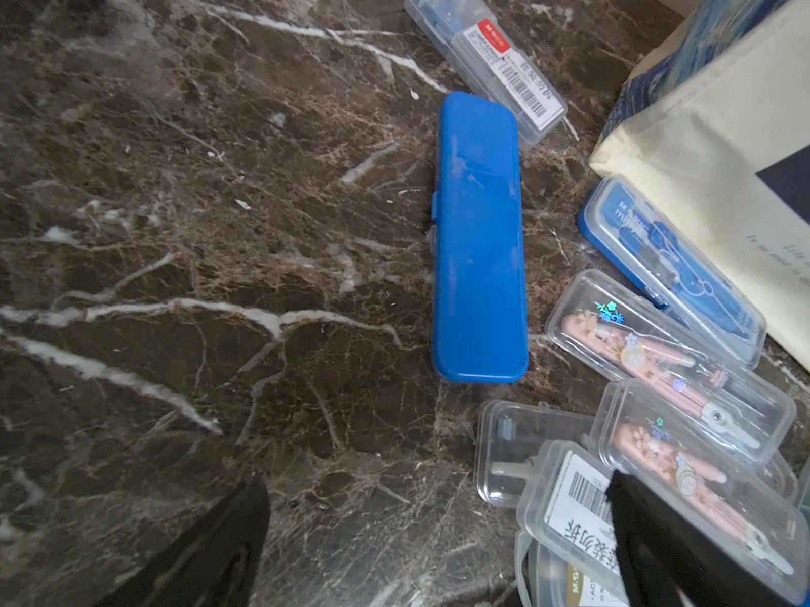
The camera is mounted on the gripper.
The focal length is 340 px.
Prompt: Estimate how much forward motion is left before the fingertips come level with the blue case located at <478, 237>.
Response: 11.9 centimetres

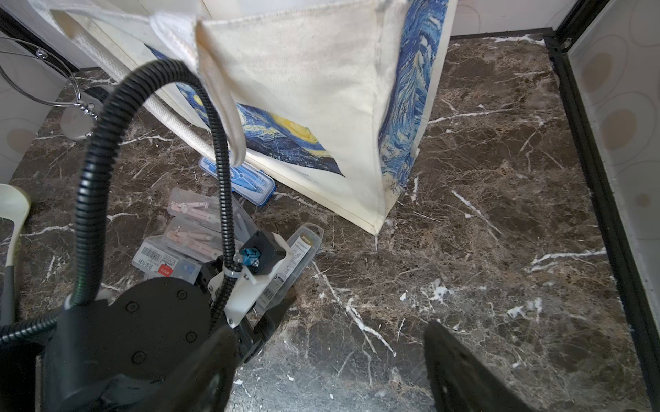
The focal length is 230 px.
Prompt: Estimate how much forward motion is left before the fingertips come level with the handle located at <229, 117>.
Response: 9.6 centimetres

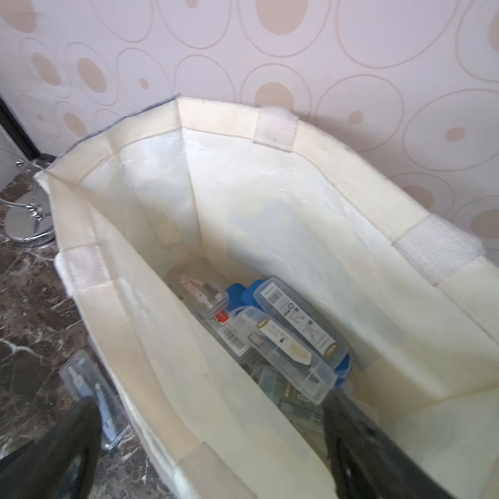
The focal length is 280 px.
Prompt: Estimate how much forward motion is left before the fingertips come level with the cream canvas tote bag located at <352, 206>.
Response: 15.0 centimetres

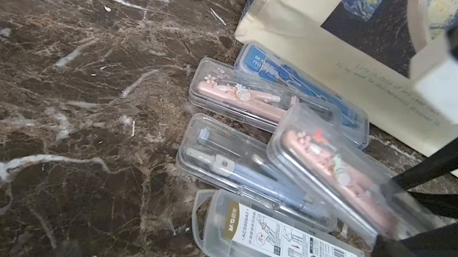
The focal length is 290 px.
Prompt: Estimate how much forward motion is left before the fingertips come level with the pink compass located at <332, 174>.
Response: 8.1 centimetres

